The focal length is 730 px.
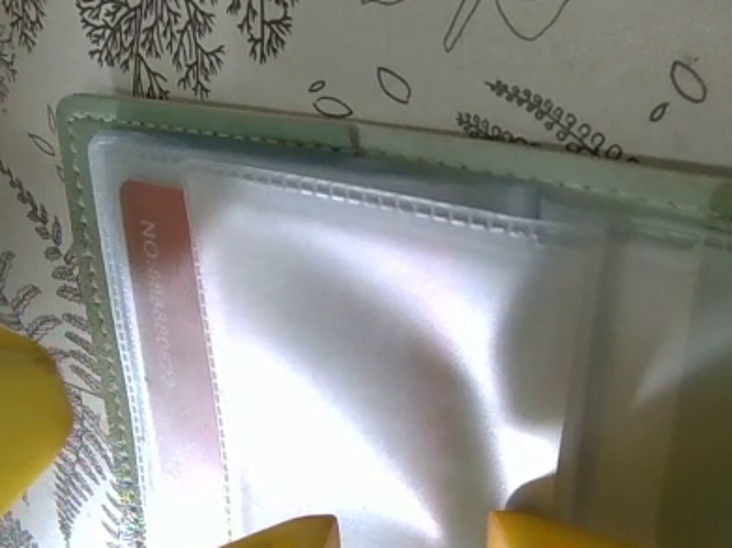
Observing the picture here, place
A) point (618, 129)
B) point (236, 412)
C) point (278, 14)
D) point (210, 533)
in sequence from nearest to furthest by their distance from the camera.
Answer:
point (618, 129), point (278, 14), point (236, 412), point (210, 533)

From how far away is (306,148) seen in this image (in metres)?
0.10

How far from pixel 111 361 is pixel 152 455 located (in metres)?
0.02

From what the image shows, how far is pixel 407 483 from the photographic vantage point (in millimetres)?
107

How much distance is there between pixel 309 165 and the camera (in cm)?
9.8

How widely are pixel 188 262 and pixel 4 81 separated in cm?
5.5

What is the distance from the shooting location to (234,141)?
0.11 m

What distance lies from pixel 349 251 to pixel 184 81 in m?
0.04

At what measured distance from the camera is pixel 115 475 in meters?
0.16

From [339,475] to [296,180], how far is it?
0.05m

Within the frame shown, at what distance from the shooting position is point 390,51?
0.09 meters

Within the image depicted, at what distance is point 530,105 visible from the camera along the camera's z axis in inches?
3.13

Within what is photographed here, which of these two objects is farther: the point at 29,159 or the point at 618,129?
the point at 29,159

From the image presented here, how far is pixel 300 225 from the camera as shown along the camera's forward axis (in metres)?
0.10

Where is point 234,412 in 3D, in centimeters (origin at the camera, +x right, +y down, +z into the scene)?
(-2.2, 2.4, 12.8)

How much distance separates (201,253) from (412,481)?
0.158ft

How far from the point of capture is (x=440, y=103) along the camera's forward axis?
8.6 centimetres

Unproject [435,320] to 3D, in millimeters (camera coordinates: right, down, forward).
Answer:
(9, 6, 93)

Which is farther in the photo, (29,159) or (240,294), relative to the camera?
(29,159)

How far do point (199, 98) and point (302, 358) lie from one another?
0.137 feet

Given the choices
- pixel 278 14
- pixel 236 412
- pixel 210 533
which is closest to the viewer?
pixel 278 14

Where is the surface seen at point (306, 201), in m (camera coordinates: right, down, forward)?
(-0.008, -0.010, 0.099)

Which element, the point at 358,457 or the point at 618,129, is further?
the point at 358,457
